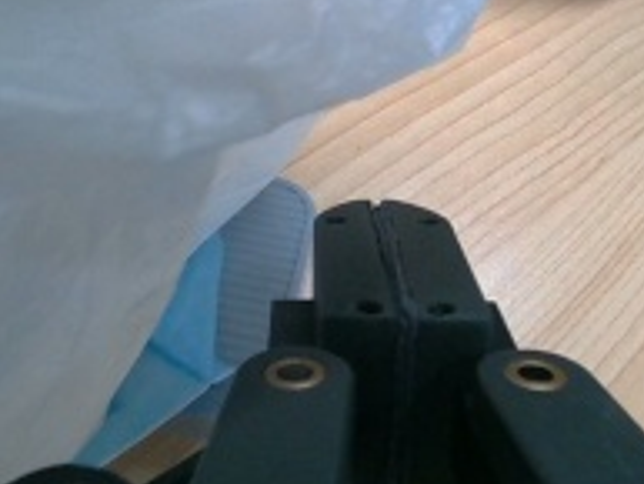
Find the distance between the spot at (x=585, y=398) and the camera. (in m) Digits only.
0.071
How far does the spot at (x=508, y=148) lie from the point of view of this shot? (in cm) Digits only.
24.7
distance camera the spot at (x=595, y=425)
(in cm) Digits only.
6.7
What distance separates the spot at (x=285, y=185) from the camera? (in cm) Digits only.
21.4
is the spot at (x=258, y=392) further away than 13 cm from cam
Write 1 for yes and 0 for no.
0
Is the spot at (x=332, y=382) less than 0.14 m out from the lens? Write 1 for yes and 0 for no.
1
